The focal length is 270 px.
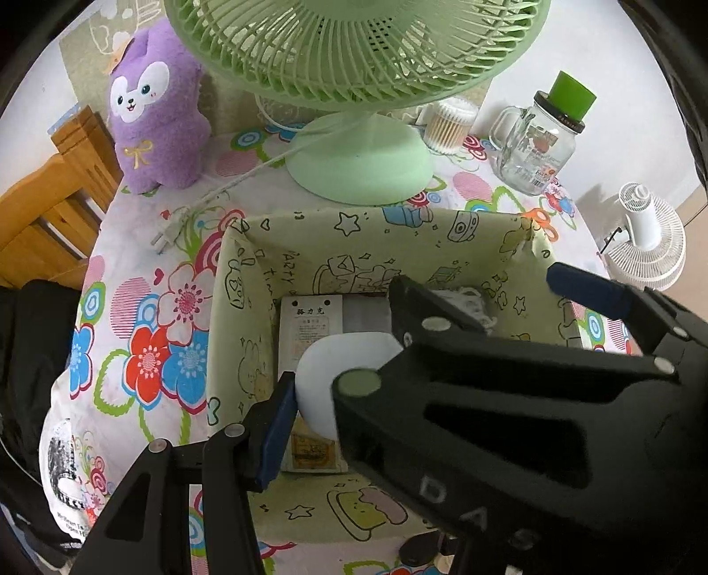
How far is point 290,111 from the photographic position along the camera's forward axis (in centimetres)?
28.9

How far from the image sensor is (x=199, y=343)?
19.4 cm

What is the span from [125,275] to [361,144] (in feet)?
0.95

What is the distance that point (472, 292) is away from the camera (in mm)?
196

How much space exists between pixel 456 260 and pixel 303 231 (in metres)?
0.10

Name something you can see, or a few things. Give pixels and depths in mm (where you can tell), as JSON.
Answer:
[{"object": "green fan", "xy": [359, 159], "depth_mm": 254}, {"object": "purple plush toy", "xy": [155, 123]}, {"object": "pale green box", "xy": [376, 222], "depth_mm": 133}, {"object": "flowered cloth", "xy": [146, 319], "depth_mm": 196}, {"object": "flat white carton", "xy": [310, 327], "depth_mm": 180}, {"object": "glass jar", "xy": [536, 146]}]

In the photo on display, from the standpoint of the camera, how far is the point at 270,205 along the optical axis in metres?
0.25

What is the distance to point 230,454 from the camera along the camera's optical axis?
6.4 centimetres

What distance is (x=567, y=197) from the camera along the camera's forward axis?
322 mm

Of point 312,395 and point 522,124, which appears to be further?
point 522,124

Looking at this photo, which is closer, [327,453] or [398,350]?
[398,350]

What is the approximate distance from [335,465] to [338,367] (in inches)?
3.36

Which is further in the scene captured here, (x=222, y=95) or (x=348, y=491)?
(x=222, y=95)

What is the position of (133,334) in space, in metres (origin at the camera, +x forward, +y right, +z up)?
(0.190, -0.208, -0.024)

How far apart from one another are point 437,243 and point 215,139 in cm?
34.5

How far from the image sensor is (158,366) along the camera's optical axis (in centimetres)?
18.3

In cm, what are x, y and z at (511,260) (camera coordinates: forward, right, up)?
(16.9, 11.0, 3.4)

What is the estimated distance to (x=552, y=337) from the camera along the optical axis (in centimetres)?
13.5
